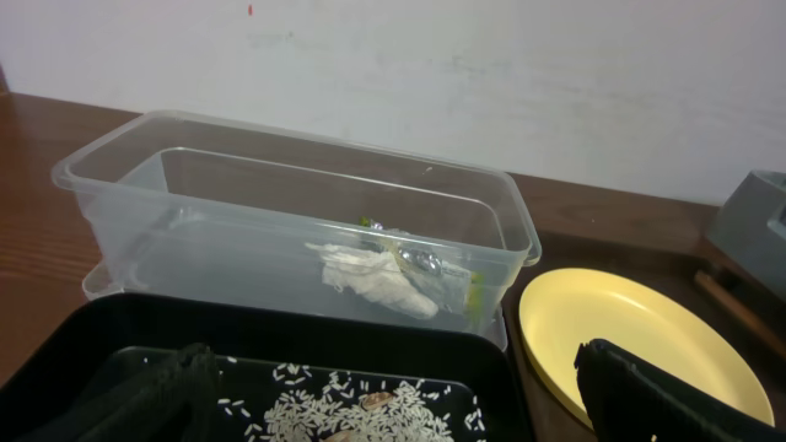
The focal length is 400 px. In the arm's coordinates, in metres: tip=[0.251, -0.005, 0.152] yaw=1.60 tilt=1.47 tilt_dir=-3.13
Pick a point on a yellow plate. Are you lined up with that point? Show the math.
Yellow plate: at (582, 305)
Going straight down, the gripper lands: below the picture
Offset right in the picture ≈ 0.202 m
Offset up in the picture ≈ 0.210 m
Picture right, in the arm's axes = (cos(yaw), sin(yaw)) = (cos(1.60), sin(1.60)) = (-0.029, 1.000)
Picture up, in the arm's axes = (-sin(yaw), cos(yaw)) = (-1.000, -0.029)
Move = offset right * picture right + offset up * picture up = 0.202 * (-0.029, 1.000) + 0.210 * (-1.000, -0.029) = (-0.216, 0.196) m
New position = tip + move = (0.251, -0.005) + (-0.216, 0.196) = (0.035, 0.191) m
Length of the move = sqrt((-0.216)^2 + 0.196^2) = 0.292 m
Lined up (within 0.02 m)? 0.292 >= 0.02, so no
